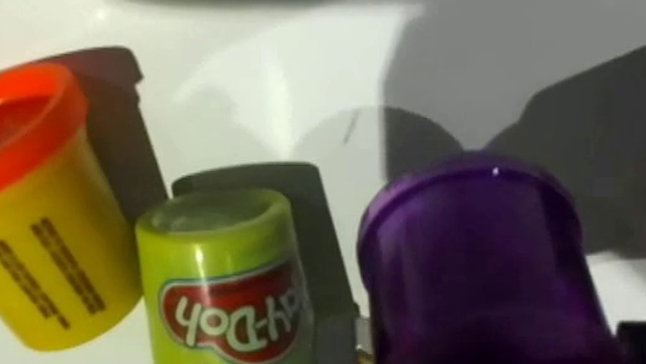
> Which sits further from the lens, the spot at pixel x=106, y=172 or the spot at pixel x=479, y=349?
The spot at pixel x=106, y=172, it's more distant.
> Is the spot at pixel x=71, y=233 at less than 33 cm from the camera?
yes
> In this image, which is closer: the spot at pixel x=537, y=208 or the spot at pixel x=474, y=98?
I'd say the spot at pixel x=537, y=208.
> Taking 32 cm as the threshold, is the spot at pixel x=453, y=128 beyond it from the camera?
no
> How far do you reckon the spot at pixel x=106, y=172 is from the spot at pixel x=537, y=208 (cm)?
Somewhere around 11.7 cm.
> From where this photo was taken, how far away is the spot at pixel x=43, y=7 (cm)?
It's roughly 21.7 cm from the lens.
